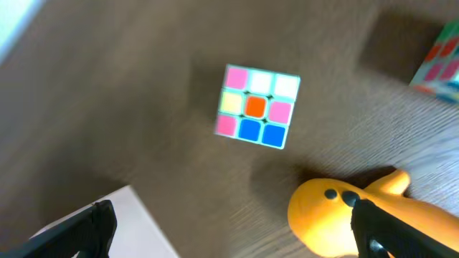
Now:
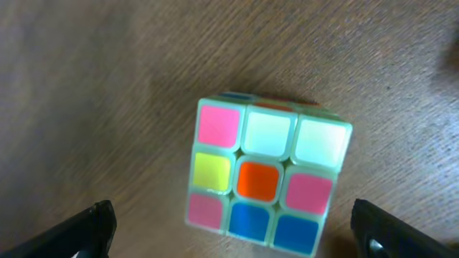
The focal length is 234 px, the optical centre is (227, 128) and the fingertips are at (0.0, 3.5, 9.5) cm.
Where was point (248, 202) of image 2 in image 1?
[250, 118]
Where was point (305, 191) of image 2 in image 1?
[278, 111]
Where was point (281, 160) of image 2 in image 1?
[267, 95]
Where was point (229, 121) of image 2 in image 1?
[242, 76]
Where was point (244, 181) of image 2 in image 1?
[248, 107]
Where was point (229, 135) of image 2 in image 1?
[242, 83]
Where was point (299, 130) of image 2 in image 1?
[276, 81]
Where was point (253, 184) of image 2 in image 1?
[253, 108]
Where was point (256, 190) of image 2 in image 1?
[254, 111]
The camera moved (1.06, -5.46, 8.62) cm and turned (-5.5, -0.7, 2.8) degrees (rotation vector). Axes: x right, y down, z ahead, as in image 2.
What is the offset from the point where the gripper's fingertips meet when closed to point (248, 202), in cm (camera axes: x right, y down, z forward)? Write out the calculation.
In image 1: (250, 118)
Lens distortion: small
Without the rotation = (250, 118) rotated by (5.5, 0.7, -2.8) degrees = (252, 94)
Parallax in y = 94 - 202 = -108 px
Pixels from centre = 94 - 128 = -34 px
Depth = (focal length × move down - pixels from centre × move ahead) / parallax = (234 × (-5.46) - (-34) × 8.62) / (-108) = (-1277.64 - (-293.08)) / (-108) = -984.56 / (-108) = 9.1 cm
Right of the camera = (x - centre x) × depth / focal length = (248 - 227) × 9.1 / 234 = 0.8 cm
Down from the camera = (y - centre y) × depth / focal length = (202 - 128) × 9.1 / 234 = 2.9 cm
From the fingertips = (right, down, depth) - fingertips = (0.8, 2.9, 9.1) - (0.0, 3.5, 9.5) = (0.8, -0.6, -0.4) cm
Between the fingers? yes
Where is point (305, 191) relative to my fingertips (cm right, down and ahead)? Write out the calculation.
In image 1: (278, 111)
Lens distortion: small
Without the rotation = (278, 111) rotated by (5.5, 0.7, -2.8) degrees = (280, 86)
Parallax in y = 86 - 191 = -105 px
Pixels from centre = 86 - 128 = -42 px
Depth = (focal length × move down - pixels from centre × move ahead) / parallax = (234 × (-5.46) - (-42) × 8.62) / (-105) = (-1277.64 - (-362.04)) / (-105) = -915.6 / (-105) = 8.7 cm
Right of the camera = (x - centre x) × depth / focal length = (305 - 227) × 8.7 / 234 = 2.9 cm
Down from the camera = (y - centre y) × depth / focal length = (191 - 128) × 8.7 / 234 = 2.3 cm
From the fingertips = (right, down, depth) - fingertips = (2.9, 2.3, 8.7) - (0.0, 3.5, 9.5) = (2.9, -1.2, -0.8) cm
Between the fingers? maybe
